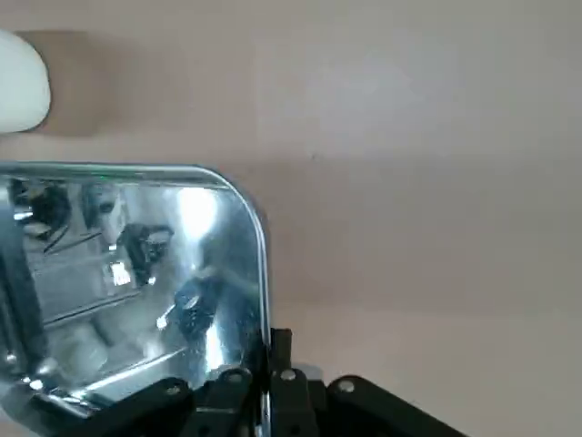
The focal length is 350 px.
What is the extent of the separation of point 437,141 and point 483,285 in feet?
0.774

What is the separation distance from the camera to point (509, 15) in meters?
0.448

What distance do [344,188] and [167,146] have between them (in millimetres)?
259

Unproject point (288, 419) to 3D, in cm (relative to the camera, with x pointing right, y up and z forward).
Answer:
(-0.1, -4.7, 8.2)

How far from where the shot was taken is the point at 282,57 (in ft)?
1.529

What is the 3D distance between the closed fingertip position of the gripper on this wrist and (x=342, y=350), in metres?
0.458

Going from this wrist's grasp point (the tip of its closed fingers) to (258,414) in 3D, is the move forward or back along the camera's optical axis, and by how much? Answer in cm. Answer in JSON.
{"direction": "back", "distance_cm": 3.9}

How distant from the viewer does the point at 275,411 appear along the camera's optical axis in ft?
0.289

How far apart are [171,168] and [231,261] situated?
5.6cm

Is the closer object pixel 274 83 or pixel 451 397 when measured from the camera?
pixel 274 83

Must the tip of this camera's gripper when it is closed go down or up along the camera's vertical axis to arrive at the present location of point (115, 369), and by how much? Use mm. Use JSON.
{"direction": "down", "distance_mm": 50}

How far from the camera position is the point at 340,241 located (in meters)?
0.527

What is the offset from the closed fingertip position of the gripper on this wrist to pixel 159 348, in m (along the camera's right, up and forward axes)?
(-0.077, -0.028, 0.071)

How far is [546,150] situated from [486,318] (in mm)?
266

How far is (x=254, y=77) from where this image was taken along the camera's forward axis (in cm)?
47.3

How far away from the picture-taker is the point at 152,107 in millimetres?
486

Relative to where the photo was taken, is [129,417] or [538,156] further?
[538,156]

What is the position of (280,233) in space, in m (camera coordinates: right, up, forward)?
(-0.017, -0.020, 0.525)

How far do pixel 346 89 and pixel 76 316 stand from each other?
0.402m

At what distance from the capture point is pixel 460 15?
1.472 feet

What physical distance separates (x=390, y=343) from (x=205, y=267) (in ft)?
1.515

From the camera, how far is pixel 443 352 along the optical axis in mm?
573

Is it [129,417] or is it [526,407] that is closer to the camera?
[129,417]

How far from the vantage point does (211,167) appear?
0.504 m

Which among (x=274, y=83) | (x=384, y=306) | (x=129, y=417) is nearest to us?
(x=129, y=417)

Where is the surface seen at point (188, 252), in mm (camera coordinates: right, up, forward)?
(-59, -18, 200)

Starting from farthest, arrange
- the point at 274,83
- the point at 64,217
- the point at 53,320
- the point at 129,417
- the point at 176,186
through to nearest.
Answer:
the point at 274,83 > the point at 53,320 > the point at 64,217 > the point at 176,186 > the point at 129,417
